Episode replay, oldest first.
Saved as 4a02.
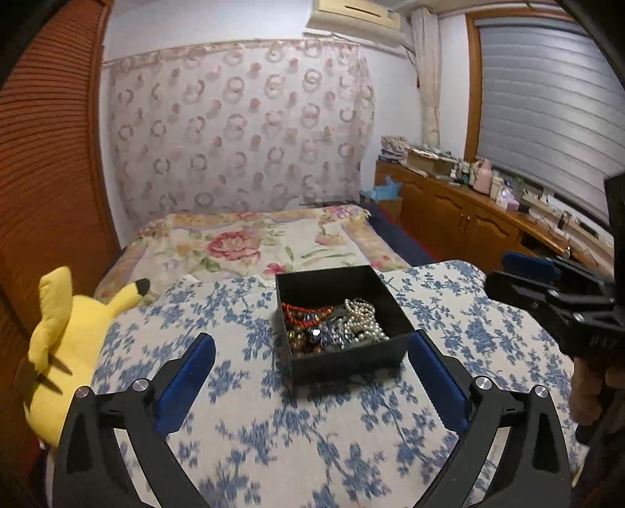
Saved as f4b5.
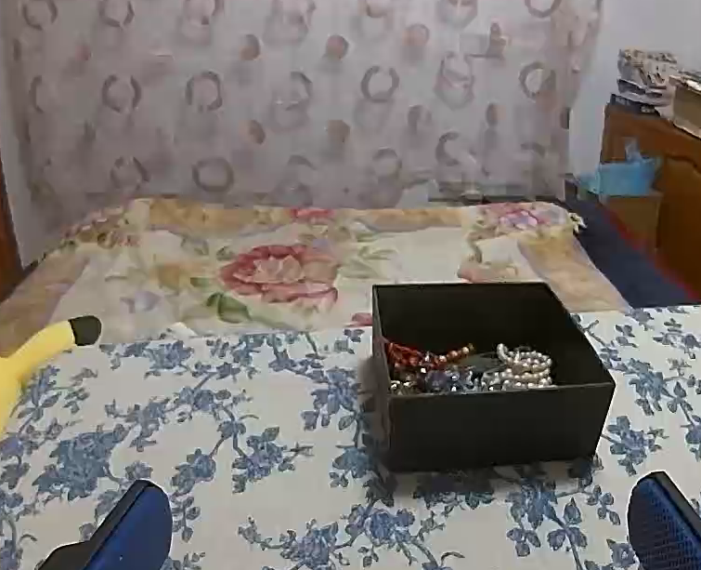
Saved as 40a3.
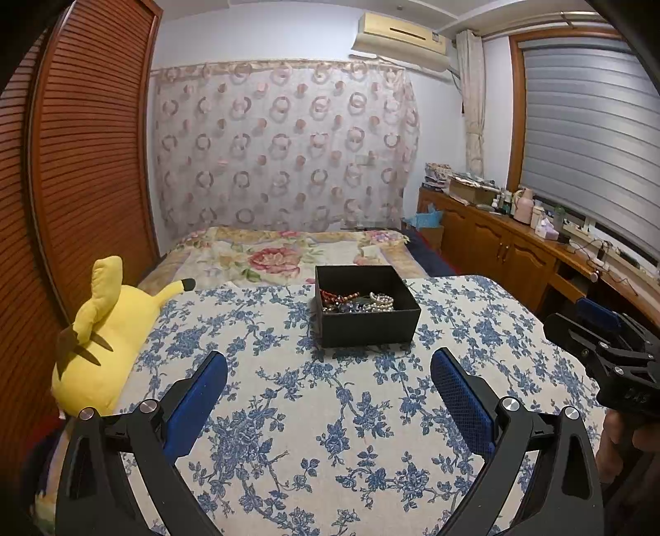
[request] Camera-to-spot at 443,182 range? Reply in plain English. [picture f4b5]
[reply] Its depth is about 225 centimeters.
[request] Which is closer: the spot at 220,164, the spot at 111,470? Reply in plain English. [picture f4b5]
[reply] Closer: the spot at 111,470
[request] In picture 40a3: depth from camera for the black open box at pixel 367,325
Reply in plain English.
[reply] It's roughly 31 centimeters from the lens.
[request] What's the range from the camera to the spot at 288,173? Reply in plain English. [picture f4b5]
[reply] The depth is 216 centimeters.
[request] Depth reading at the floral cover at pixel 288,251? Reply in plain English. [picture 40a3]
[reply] 128 centimeters.
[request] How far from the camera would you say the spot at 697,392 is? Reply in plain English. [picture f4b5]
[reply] The spot at 697,392 sits about 36 centimeters away.
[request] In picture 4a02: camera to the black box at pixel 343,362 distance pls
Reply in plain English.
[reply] It's 21 centimeters away.
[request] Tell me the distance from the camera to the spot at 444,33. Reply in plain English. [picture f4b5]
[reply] The camera is 199 centimeters from the spot at 444,33.
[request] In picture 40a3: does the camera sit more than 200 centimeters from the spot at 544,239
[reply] no
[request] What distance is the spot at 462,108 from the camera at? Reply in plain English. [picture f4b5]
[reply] Maybe 212 centimeters.
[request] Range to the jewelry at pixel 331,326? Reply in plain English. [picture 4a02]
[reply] Maybe 26 centimeters.
